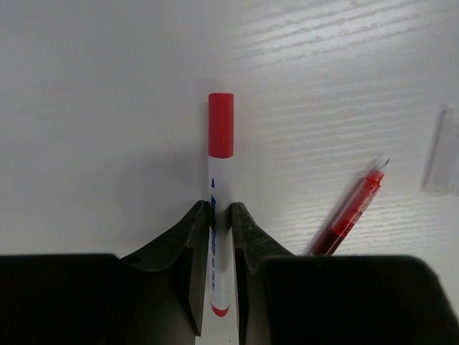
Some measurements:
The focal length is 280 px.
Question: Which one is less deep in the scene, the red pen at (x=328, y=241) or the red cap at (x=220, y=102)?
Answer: the red cap

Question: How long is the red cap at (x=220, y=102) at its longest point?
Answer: 3.0 cm

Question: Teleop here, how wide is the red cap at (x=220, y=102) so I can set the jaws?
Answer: 1.2 cm

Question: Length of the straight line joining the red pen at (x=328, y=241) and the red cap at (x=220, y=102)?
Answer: 9.5 cm

